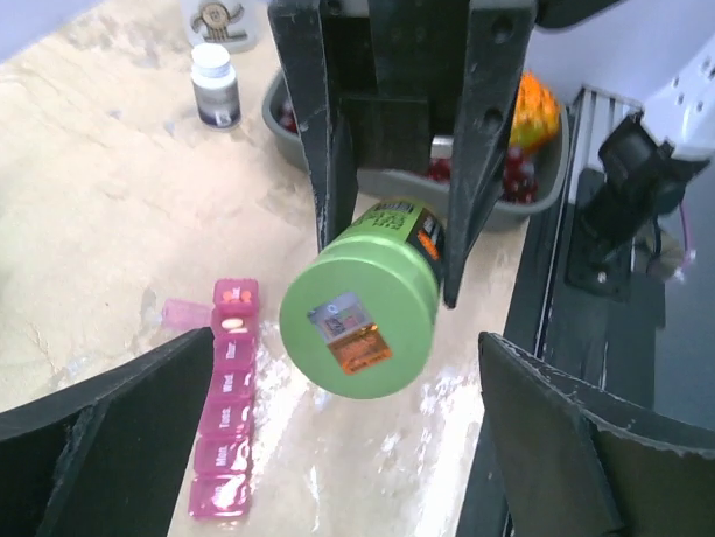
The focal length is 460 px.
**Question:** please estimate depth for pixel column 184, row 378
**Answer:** I'd estimate 12.5 cm.

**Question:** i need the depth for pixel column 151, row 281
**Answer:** The depth is 44.3 cm.

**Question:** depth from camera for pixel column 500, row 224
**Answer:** Approximately 50.4 cm.

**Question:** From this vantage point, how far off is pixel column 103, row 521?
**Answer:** It's roughly 8.7 cm from the lens.

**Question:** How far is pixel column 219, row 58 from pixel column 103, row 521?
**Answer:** ~51.7 cm

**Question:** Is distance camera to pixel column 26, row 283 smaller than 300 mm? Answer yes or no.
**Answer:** No.

